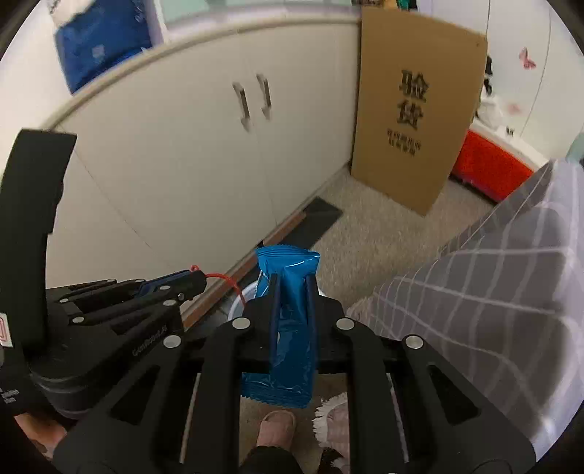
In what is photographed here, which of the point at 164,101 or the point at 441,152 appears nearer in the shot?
the point at 164,101

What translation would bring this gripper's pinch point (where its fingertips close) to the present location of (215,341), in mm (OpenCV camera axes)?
(-28, 4, -62)

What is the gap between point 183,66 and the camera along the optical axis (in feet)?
0.97

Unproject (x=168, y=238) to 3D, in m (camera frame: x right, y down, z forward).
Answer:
(-0.306, 0.032, 0.488)

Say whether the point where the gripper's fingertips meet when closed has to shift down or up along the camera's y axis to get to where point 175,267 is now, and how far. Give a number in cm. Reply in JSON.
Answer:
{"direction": "down", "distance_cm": 8.0}

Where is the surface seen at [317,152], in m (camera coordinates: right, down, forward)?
(0.086, -0.268, 0.805)

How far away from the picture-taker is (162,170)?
39.3 centimetres

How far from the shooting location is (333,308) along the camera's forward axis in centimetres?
8.9

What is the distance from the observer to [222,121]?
44.1cm

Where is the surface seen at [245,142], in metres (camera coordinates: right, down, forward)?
(-0.121, -0.206, 0.528)

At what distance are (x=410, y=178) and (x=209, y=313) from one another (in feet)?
3.17

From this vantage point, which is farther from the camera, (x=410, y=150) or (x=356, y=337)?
(x=410, y=150)

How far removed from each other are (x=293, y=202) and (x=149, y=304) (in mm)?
785

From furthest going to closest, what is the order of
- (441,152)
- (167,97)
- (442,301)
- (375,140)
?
(375,140) → (441,152) → (167,97) → (442,301)

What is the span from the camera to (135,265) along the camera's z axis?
0.44 meters

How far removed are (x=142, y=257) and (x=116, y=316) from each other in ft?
1.54

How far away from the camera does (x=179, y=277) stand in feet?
0.48

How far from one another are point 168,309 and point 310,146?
74.4cm

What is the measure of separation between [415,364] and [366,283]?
768 millimetres

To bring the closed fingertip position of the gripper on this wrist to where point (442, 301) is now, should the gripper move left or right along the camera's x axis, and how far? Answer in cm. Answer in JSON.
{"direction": "right", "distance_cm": 13.5}

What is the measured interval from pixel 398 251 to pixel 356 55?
0.78 metres

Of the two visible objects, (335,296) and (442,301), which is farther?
(335,296)

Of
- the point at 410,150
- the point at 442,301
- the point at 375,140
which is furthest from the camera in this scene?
the point at 375,140

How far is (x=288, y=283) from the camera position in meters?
0.11

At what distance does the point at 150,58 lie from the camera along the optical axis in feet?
0.79

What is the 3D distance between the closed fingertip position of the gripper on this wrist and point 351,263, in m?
0.73

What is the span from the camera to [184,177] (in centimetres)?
44.6
